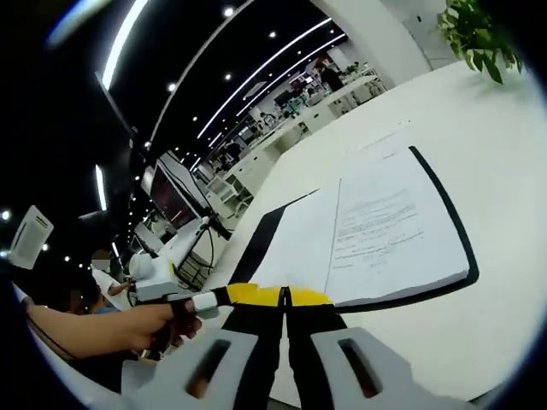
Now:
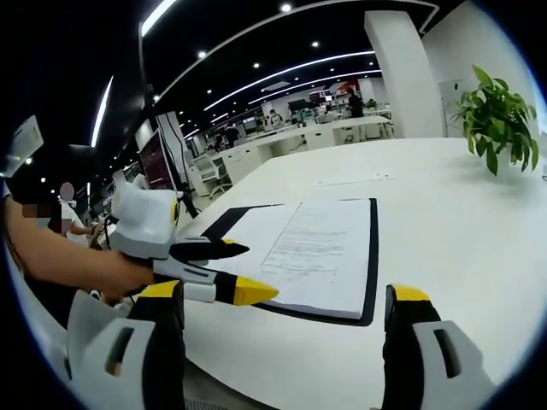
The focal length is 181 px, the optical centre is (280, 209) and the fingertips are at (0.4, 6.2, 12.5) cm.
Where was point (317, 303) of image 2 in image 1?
[417, 280]
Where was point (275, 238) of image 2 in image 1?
[332, 226]
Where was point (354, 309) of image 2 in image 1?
[461, 268]
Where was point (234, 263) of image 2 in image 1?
[297, 271]
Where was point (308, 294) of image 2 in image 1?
[402, 273]
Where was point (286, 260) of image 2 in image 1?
[357, 244]
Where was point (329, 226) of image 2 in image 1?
[385, 190]
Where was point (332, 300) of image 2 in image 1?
[433, 268]
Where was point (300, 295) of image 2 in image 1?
[394, 279]
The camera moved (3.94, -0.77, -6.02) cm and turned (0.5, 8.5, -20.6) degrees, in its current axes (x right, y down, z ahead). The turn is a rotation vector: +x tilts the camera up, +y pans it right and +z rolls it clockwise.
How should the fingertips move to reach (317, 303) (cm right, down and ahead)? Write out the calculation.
Match in image 1: (417, 280)
Lens distortion: too large to triangulate
Depth ≈ 21.5 cm
Right of the camera ≈ 5.0 cm
Down from the camera ≈ 12.5 cm
From the fingertips = (right, down, depth) − fingertips = (5.0, 12.5, 21.5) − (0.4, 6.2, 12.5) = (4.6, 6.3, 9.0) cm
Between the fingers? no
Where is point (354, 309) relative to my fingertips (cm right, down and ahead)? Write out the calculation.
Match in image 1: (461, 268)
Lens distortion: too large to triangulate
Depth ≈ 18.7 cm
Right of the camera ≈ 9.2 cm
Down from the camera ≈ 12.5 cm
From the fingertips = (right, down, depth) − fingertips = (9.2, 12.5, 18.7) − (0.4, 6.2, 12.5) = (8.8, 6.3, 6.2) cm
Between the fingers? no
